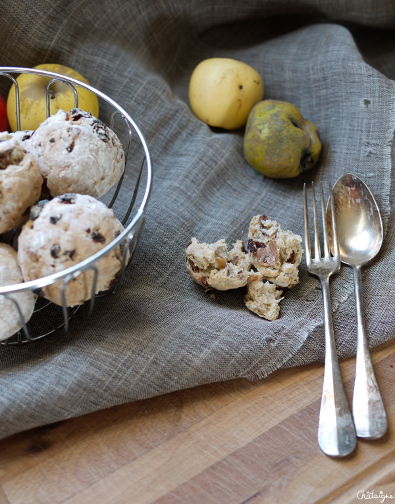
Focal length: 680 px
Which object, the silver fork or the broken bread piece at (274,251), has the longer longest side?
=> the silver fork
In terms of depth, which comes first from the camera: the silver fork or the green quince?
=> the silver fork
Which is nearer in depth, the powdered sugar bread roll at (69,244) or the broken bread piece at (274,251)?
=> the powdered sugar bread roll
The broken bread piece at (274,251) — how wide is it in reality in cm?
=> approximately 4.2 cm
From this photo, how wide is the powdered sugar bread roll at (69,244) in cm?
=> approximately 6.9 cm
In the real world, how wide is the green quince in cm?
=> approximately 6.3 cm
